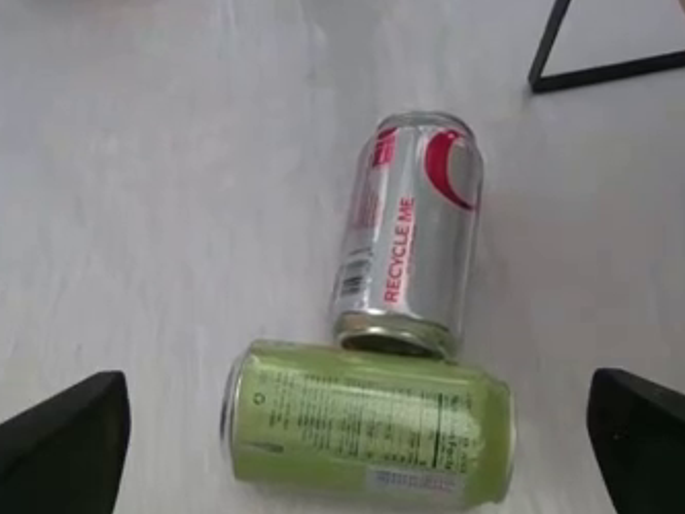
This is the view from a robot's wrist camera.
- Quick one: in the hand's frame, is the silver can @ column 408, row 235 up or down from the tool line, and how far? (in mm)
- The up/down move of the end effector in its own frame that lines it up with the silver can @ column 408, row 235 is 24 millimetres down.
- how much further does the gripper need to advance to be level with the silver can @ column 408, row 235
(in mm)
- 201 millimetres forward.
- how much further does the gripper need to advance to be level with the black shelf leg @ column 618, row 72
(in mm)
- 335 millimetres forward.
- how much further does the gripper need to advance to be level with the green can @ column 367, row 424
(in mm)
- 143 millimetres forward.
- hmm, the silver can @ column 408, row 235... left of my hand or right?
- The answer is right.
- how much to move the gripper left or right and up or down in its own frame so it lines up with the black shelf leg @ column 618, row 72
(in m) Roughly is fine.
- It's 0.18 metres to the right and 0.04 metres up in the gripper's frame.
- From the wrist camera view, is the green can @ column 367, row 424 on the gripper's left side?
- No
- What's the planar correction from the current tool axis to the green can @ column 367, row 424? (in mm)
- To line the gripper up with the green can @ column 367, row 424 in its own frame, it should move 17 millimetres to the right and 89 millimetres down.
